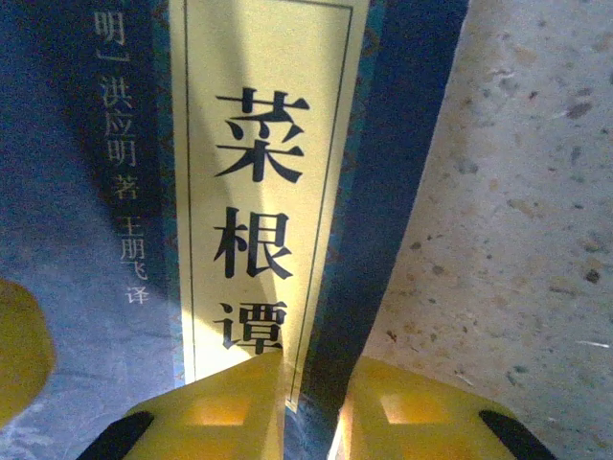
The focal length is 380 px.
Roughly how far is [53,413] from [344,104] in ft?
0.360

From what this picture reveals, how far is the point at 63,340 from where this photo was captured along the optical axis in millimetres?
89

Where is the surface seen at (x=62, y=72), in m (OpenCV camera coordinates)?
(-0.042, -0.028, 0.063)

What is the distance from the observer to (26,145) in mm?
68

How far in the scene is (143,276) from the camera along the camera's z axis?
0.082 metres

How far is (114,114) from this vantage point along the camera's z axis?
0.218ft

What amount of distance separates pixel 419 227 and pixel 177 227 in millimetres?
49

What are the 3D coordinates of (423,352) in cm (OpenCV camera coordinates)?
(2.6, 2.6, 8.2)

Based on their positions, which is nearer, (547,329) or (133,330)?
(547,329)

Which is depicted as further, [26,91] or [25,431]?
[25,431]

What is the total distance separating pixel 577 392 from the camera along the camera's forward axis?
6.6 cm

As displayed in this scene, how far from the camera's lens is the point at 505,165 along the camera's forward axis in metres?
0.065

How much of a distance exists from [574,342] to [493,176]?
0.032 metres

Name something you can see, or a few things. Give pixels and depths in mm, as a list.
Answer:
- book [259, 192]: 73 mm

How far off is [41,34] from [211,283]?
53 mm

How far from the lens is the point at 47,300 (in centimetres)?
8.3

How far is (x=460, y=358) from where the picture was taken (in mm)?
78

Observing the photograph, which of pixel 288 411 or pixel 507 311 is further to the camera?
pixel 288 411
